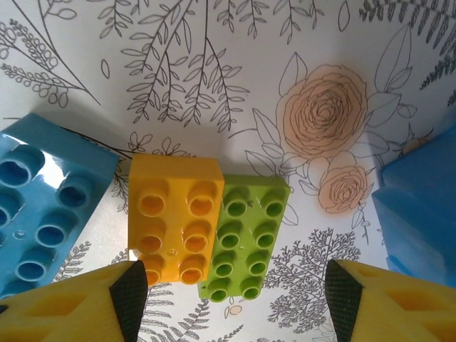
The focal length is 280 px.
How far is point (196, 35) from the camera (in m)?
0.09
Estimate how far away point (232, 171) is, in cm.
11.7
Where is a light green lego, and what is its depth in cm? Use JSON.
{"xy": [254, 203], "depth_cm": 11.4}
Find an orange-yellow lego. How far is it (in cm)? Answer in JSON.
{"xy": [174, 199], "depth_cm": 9.5}
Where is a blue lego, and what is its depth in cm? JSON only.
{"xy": [55, 174], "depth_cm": 8.2}
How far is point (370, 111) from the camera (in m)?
0.12
